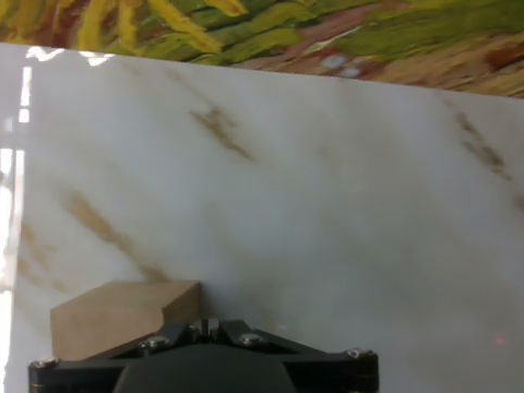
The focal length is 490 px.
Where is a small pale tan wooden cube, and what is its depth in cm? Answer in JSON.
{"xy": [117, 312], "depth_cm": 22.1}
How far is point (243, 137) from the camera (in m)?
0.27
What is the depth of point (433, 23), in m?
0.25
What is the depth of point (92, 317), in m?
0.23
